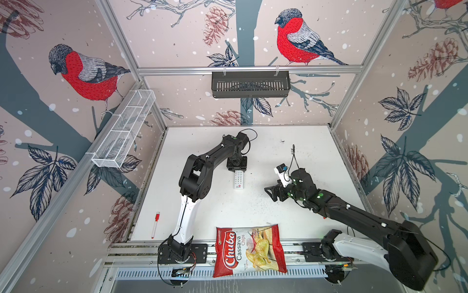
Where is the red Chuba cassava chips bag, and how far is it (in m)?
(239, 251), 0.714 m
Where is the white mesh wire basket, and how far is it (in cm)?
(116, 143), 74.9 cm
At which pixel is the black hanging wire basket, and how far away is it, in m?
(223, 85), 0.973 m
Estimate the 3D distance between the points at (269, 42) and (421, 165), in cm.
81.6
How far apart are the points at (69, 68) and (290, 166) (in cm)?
88.4
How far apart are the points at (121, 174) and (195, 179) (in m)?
0.510
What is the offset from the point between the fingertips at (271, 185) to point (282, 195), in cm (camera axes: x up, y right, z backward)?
-1.6, 2.8, 10.4
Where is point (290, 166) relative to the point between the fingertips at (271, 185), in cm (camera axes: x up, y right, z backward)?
10.4, 6.0, 10.2
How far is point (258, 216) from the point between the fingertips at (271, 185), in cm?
16.5
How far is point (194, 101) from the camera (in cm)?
115.2
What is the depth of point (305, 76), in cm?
102.3
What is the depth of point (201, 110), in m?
1.210
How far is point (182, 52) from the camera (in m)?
0.921
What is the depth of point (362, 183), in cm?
99.2
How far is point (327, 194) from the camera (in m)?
0.615
